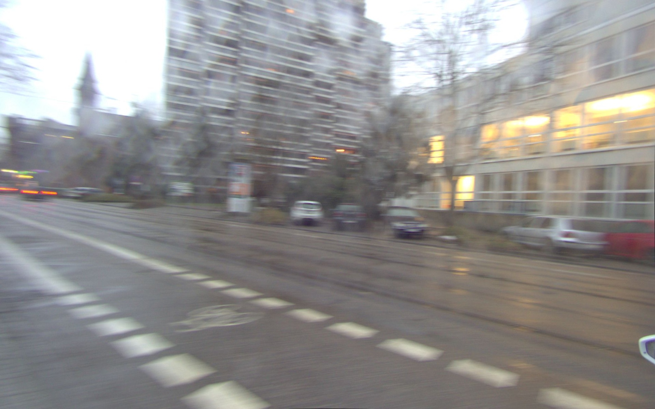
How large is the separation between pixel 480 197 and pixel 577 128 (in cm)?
808

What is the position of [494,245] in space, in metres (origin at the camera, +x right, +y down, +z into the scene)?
(6.01, 1.37, 12.25)

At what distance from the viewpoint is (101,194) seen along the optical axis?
4122 cm

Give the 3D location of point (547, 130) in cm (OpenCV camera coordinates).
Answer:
(1385, -468, 2143)

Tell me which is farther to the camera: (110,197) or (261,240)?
(110,197)

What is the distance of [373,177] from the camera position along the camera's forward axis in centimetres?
2259

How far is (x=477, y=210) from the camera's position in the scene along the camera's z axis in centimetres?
2600

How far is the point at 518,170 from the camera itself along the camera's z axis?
2300 cm

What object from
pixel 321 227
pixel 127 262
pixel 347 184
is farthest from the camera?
pixel 347 184

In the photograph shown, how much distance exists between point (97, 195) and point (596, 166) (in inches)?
1940

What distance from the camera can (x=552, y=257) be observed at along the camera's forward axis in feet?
35.7

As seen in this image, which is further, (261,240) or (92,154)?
(92,154)

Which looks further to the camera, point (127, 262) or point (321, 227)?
point (321, 227)

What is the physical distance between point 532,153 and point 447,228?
10971 mm

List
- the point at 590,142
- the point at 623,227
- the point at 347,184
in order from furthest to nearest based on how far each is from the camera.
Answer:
1. the point at 347,184
2. the point at 590,142
3. the point at 623,227

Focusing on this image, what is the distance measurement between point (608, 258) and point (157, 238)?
47.5 feet

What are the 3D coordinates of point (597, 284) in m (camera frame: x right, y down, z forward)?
(5.30, 1.47, 6.65)

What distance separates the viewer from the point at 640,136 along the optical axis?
17448 millimetres

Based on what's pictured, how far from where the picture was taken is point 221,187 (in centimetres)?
5406

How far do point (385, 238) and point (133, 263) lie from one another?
9591 mm

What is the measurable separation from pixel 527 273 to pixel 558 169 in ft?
59.9

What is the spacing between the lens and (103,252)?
7.59 meters

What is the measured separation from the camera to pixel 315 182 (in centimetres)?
2996
